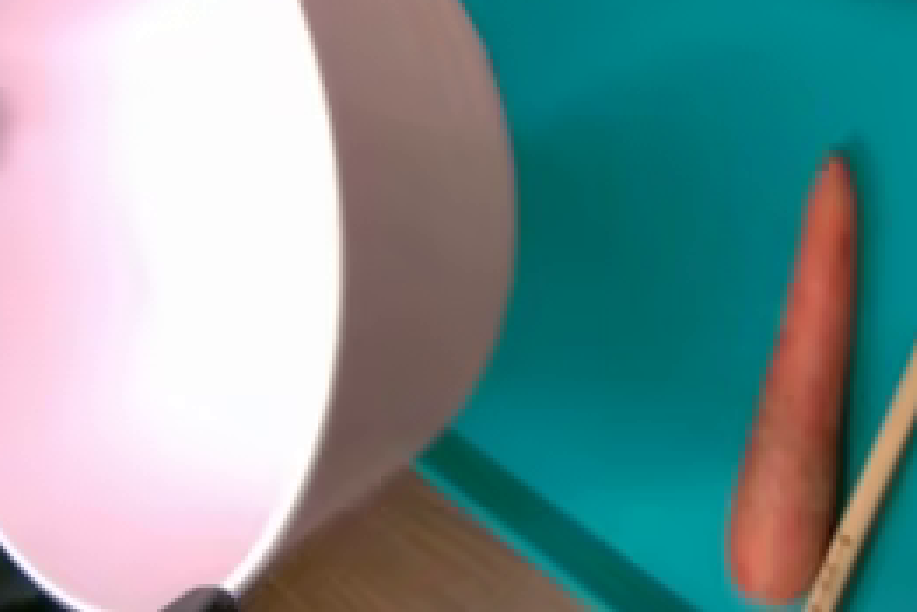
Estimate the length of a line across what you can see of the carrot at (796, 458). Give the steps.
Real span ≈ 11.1 cm
Edge pixels: (761, 600), (857, 217)
Span in the image = sqrt((857 - 761)^2 + (600 - 217)^2) = 395 px
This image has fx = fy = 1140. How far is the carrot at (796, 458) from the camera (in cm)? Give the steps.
Depth = focal length * real span / span in the image = 1140 * 11.1 / 395 = 32.0 cm
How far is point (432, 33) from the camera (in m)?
0.167
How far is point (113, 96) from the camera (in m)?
0.210
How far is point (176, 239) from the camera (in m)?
0.213
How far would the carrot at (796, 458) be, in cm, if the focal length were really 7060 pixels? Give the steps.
Depth = focal length * real span / span in the image = 7060 * 11.1 / 395 = 198.4 cm
